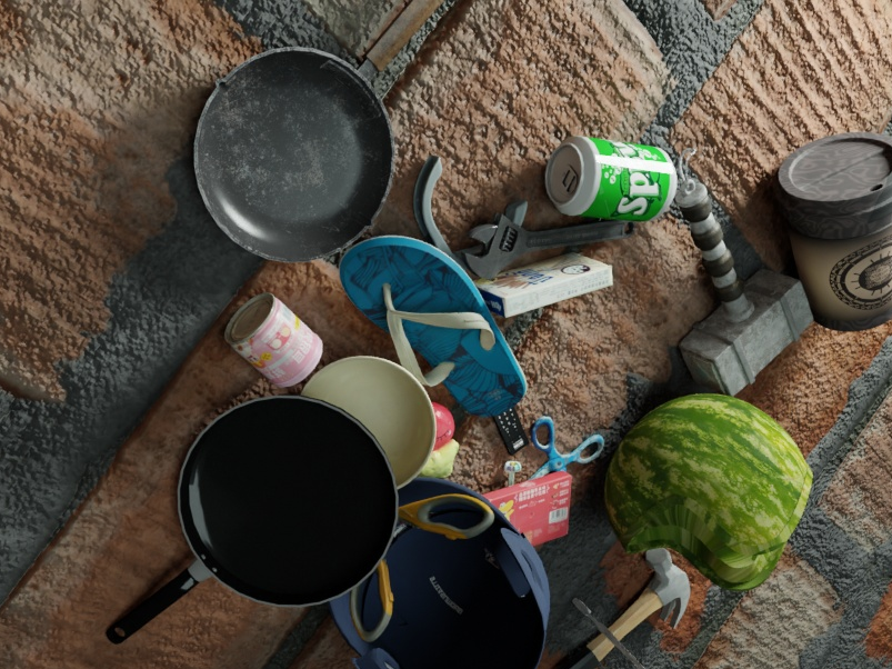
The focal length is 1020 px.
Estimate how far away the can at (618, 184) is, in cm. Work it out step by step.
Endpoints: (544, 171), (677, 187)
True size ≈ 15.4 cm
Apparent size = sqrt((677 - 544)^2 + (187 - 171)^2) = 134 px
Distance from the camera = focal length * true size / apparent size = 1020 * 15.4 / 134 = 117.2 cm
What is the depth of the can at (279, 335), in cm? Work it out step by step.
Endpoints: (238, 308), (311, 373)
True size ≈ 9.8 cm
Apparent size = sqrt((311 - 238)^2 + (373 - 308)^2) = 98 px
Distance from the camera = focal length * true size / apparent size = 1020 * 9.8 / 98 = 102.0 cm
